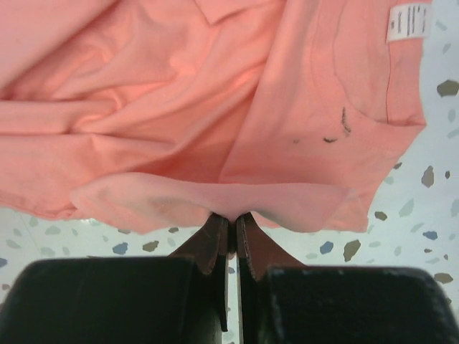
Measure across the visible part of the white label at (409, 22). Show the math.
True size ≈ 3.3 cm
Opposite edges: (389, 22), (429, 22)
Size in the image = 429 − 389 = 40 px
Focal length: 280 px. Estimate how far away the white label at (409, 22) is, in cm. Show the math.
Depth = focal length × true size ÷ size in the image = 280 × 3.3 ÷ 40 = 23.1 cm
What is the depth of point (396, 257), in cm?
28.9
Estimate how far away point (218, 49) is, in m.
0.23
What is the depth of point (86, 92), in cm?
23.6
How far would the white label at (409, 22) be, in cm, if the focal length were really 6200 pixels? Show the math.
Depth = focal length × true size ÷ size in the image = 6200 × 3.3 ÷ 40 = 511.5 cm
